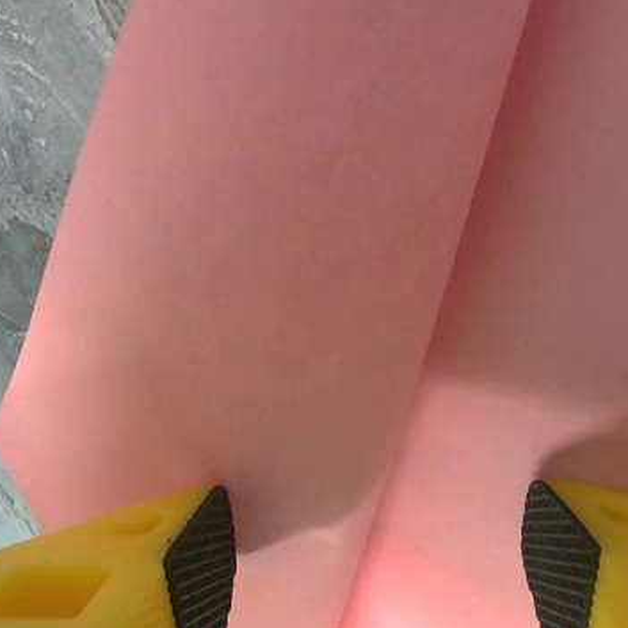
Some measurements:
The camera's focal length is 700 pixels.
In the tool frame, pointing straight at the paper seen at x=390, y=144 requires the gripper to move up.
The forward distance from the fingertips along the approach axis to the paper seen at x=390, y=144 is 1.4 cm.
